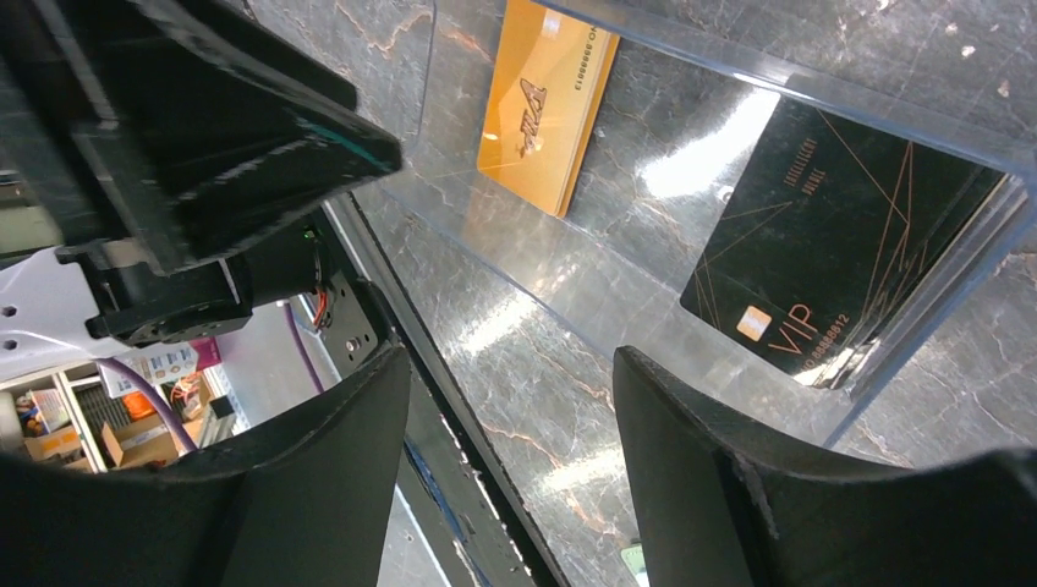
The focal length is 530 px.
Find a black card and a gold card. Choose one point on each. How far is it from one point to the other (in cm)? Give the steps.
Black card: pixel (845, 243), depth: about 16.0 cm
Gold card: pixel (544, 104), depth: about 23.4 cm
Difference across the image: about 11.2 cm
Depth difference = 23.4 - 16.0 = 7.4 cm
Total distance = sqrt(difference across the image^2 + depth difference^2) = sqrt(11.2^2 + 7.4^2) = 13.4 cm
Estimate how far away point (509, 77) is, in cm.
24.4
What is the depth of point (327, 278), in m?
0.412
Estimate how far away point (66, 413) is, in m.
2.923
